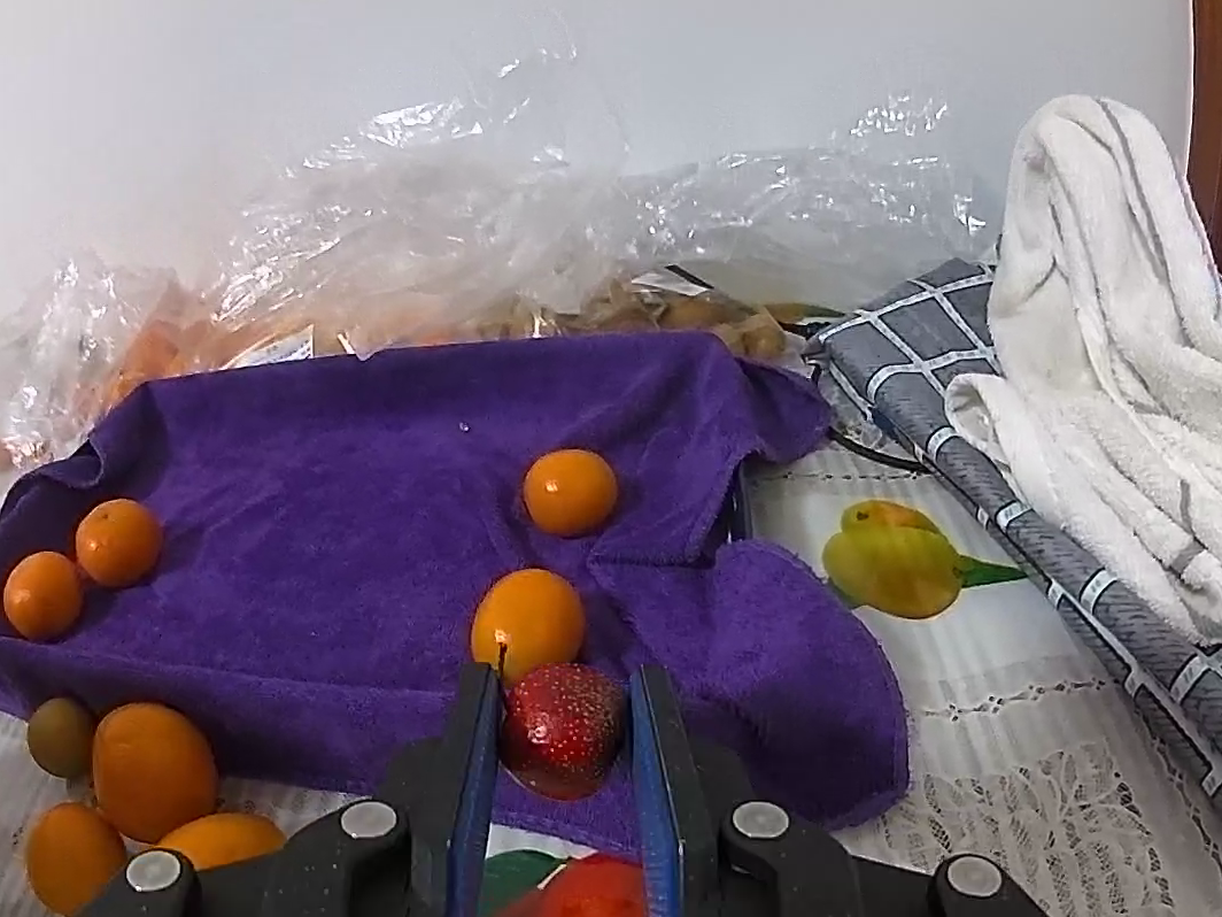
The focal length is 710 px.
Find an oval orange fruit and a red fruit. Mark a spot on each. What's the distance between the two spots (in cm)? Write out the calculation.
Oval orange fruit: pixel (533, 618), depth ≈ 19.2 cm
Red fruit: pixel (564, 711), depth ≈ 10.3 cm
Gap in the image plane ≈ 0.9 cm
Depth gap = 19.2 - 10.3 = 8.9 cm
Total distance = sqrt(gap in the image plane^2 + depth gap^2) = sqrt(0.9^2 + 8.9^2) = 8.9 cm
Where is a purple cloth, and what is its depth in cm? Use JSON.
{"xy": [334, 505], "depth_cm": 29.3}
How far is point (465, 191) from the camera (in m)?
0.354
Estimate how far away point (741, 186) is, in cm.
27.9
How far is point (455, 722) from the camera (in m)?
0.097
